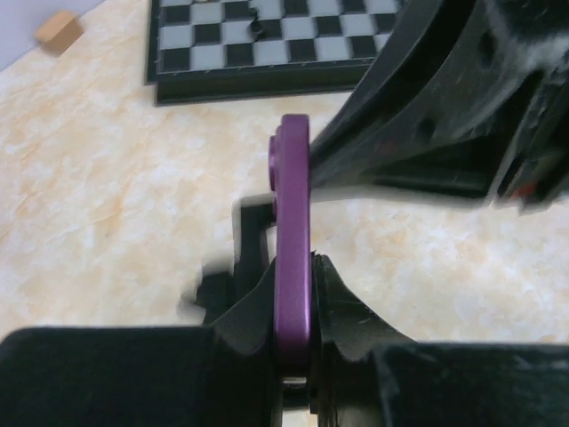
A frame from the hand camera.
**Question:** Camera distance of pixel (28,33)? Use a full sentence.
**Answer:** The estimated depth of pixel (28,33) from the camera is 48.2 centimetres.

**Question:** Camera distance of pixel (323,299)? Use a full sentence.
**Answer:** The estimated depth of pixel (323,299) from the camera is 10.0 centimetres.

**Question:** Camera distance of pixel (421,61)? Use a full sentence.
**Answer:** The estimated depth of pixel (421,61) from the camera is 11.9 centimetres.

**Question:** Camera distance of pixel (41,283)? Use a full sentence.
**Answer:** The estimated depth of pixel (41,283) from the camera is 37.4 centimetres.

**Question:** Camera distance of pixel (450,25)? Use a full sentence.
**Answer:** The estimated depth of pixel (450,25) from the camera is 10.7 centimetres.

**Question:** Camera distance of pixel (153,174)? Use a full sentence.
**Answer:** The estimated depth of pixel (153,174) from the camera is 41.9 centimetres.

